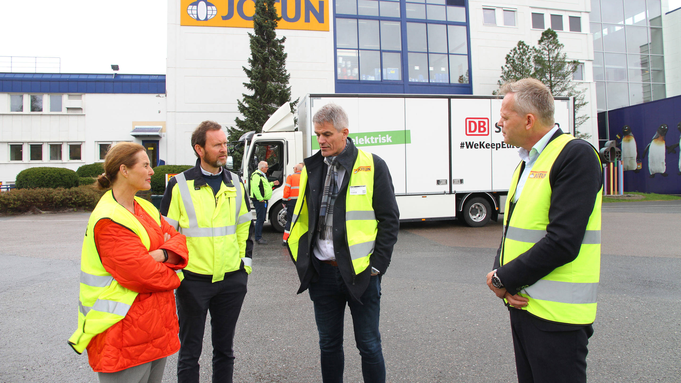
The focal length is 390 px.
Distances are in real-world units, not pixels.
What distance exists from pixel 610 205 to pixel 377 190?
1931 centimetres

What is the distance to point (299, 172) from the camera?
348 inches

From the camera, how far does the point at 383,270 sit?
2.44 m

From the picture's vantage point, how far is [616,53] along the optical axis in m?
30.3

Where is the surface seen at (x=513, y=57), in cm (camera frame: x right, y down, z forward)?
(1007, -782, 2288)

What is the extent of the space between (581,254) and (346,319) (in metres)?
2.98

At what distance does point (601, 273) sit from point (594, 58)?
3046 cm

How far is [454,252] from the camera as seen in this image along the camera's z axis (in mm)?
7746

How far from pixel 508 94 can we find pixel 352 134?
7.83 metres

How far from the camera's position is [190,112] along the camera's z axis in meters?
21.8

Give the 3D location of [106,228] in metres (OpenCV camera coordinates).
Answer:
(-1.15, 0.18, 1.93)

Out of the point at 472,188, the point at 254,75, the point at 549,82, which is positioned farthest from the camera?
the point at 549,82

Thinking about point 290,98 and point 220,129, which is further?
point 290,98

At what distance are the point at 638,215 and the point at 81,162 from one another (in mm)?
29537

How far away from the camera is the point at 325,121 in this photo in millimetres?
2395

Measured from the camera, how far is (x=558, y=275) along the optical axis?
1756 mm

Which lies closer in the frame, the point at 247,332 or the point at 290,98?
the point at 247,332

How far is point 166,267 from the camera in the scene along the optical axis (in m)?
2.09

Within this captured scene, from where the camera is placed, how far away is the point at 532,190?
6.00 feet

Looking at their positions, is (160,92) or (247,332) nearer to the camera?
(247,332)

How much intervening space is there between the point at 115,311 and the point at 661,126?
28.6 m

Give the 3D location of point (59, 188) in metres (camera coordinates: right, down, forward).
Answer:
(-11.37, -0.13, 15.93)

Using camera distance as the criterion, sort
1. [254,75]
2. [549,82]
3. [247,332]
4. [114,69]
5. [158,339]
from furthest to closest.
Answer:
[114,69]
[549,82]
[254,75]
[247,332]
[158,339]
